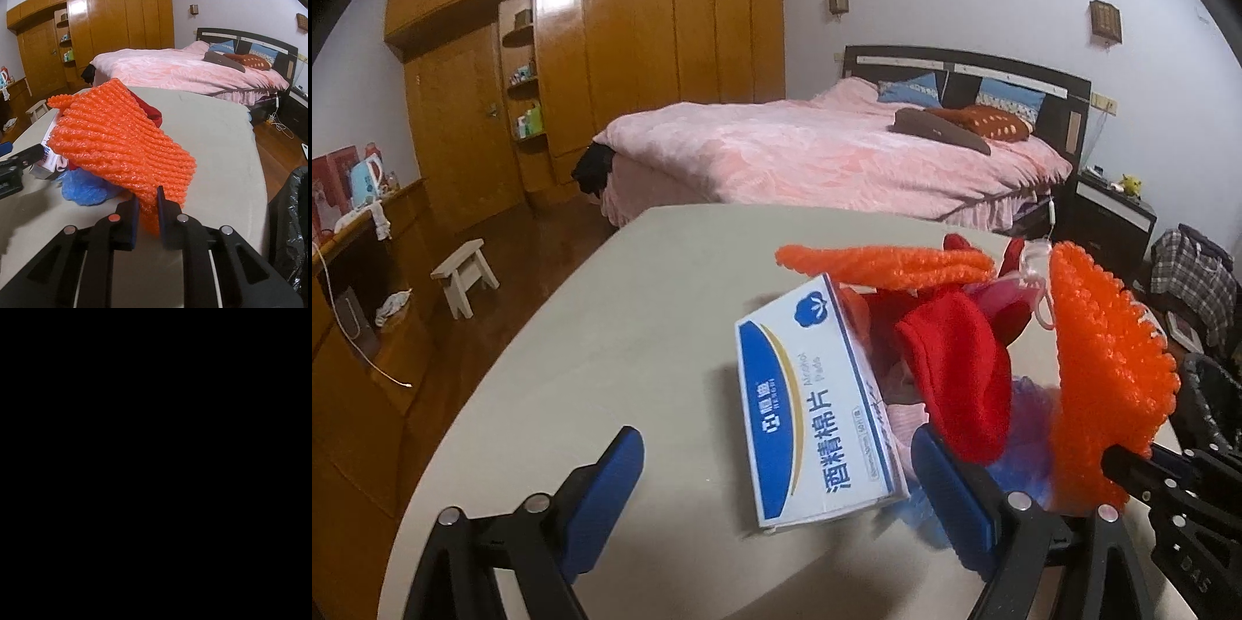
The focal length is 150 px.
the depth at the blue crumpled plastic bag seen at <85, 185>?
about 137 millimetres

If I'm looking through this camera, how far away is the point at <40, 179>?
about 178 millimetres

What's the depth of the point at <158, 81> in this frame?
about 571 millimetres

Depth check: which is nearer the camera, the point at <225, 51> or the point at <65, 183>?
the point at <65, 183>

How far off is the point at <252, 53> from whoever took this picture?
about 1226 millimetres

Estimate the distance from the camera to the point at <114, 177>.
about 96 millimetres

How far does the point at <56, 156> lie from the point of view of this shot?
about 162 millimetres

